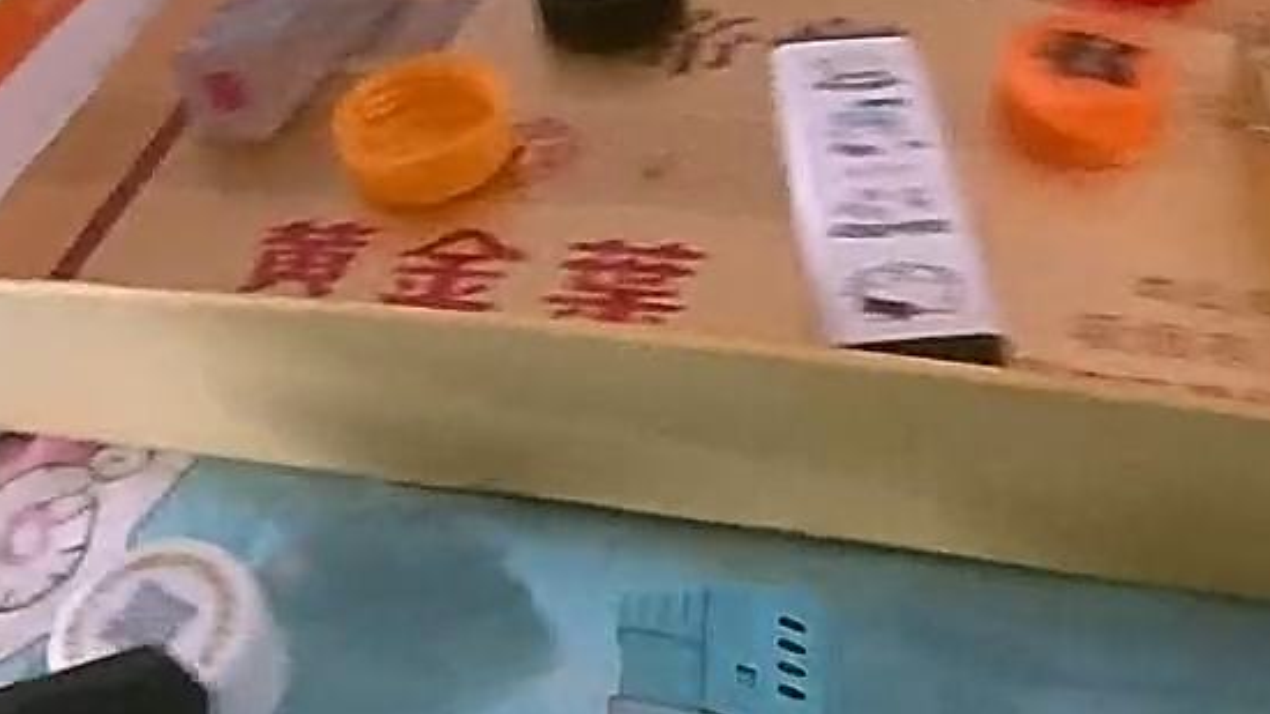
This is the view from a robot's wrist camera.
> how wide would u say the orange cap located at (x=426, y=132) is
about 31 mm
